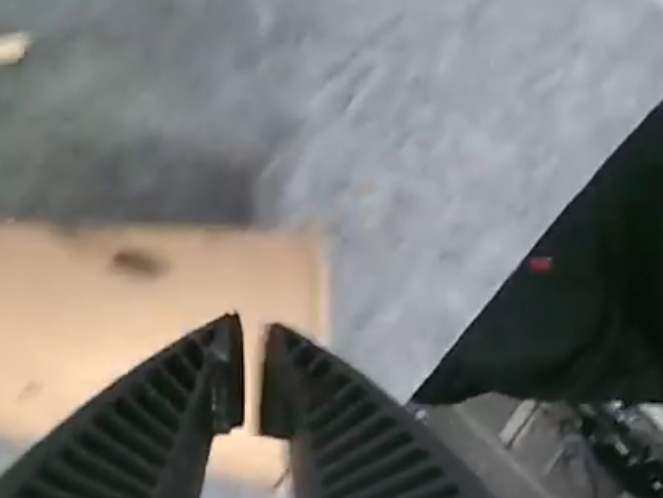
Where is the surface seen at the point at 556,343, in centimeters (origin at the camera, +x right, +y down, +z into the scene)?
(22.3, 9.3, 74.2)

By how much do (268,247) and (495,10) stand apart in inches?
5.59

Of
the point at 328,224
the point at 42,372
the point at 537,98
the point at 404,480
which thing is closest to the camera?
the point at 404,480

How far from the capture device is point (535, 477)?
115.0 cm

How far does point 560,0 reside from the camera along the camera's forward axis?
0.28 meters

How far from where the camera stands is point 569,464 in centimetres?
116.9

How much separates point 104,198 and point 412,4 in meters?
0.13

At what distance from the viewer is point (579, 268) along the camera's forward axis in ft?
2.31

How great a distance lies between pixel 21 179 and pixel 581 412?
1062 mm

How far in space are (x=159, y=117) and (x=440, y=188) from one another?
0.10 metres

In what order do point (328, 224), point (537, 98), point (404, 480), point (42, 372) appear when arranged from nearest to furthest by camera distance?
point (404, 480) → point (42, 372) → point (328, 224) → point (537, 98)

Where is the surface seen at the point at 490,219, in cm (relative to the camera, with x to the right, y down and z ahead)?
(6.0, -1.1, 27.8)

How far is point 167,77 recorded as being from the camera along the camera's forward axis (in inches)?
9.14

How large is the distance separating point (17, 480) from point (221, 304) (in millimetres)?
97

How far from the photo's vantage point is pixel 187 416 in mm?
104

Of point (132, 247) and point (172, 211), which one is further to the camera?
point (172, 211)

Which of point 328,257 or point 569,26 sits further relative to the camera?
point 569,26

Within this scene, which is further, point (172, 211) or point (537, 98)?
point (537, 98)

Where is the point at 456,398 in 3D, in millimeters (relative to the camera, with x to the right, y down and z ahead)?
(156, 187, 932)

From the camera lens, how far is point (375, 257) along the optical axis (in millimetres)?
262

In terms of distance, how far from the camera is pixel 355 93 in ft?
0.84

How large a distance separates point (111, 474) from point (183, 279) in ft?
0.32

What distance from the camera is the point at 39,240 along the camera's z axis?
190 mm
